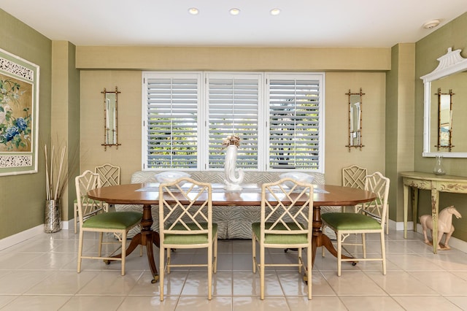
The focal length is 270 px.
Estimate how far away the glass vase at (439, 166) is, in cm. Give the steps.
Endpoints: (437, 155), (440, 175)
True size ≈ 25.1 cm
Apparent size = √((440 - 437)² + (175 - 155)²) = 20 px
Distance = focal length × true size / apparent size = 270 × 25.1 / 20 = 338.9 cm
